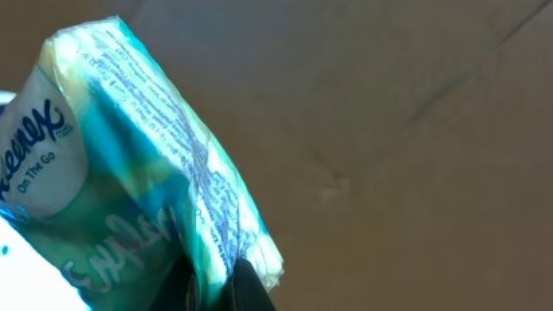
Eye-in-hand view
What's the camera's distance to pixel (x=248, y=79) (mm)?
Roughly 215 millimeters from the viewpoint.

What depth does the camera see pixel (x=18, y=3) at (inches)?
That's 7.6 inches.

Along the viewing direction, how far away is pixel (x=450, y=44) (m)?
0.205 meters or so.

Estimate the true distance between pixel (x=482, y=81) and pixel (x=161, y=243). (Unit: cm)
Looks like 18.2 centimeters.

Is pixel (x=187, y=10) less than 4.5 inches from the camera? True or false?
False

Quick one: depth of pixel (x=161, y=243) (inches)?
It's roughly 3.4 inches from the lens.

